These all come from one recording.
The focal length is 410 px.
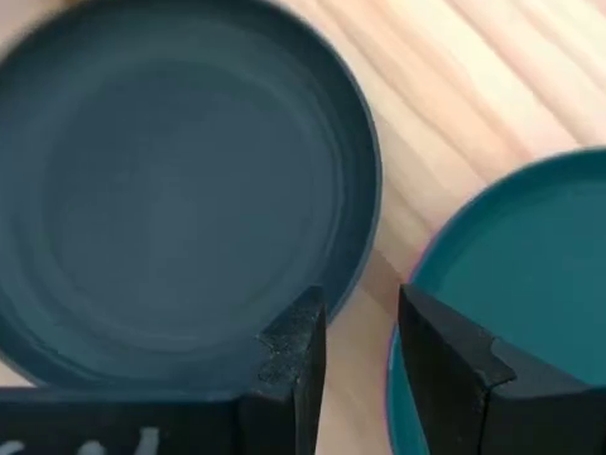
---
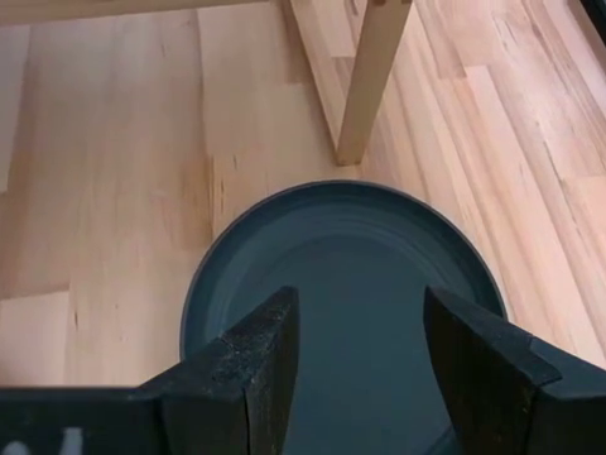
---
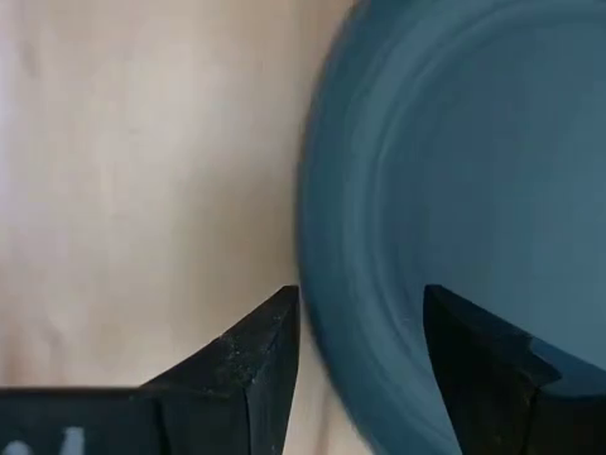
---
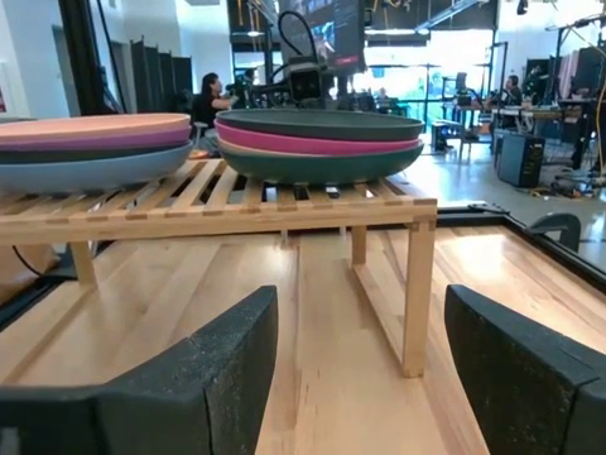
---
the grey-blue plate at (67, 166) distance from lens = 31.7 centimeters
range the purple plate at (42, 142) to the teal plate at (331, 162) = 21.1 centimeters
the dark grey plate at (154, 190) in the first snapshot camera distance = 20.2 centimeters
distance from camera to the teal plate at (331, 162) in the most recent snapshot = 31.3 centimeters
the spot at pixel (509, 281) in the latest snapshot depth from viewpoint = 54.2 centimeters
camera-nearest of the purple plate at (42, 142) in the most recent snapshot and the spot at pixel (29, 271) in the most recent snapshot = the purple plate at (42, 142) in the most recent snapshot
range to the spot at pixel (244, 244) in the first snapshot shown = 19.3 centimeters
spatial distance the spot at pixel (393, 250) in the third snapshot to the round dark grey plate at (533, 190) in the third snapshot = 5.3 centimeters
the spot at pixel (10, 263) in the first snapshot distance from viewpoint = 19.7 centimeters
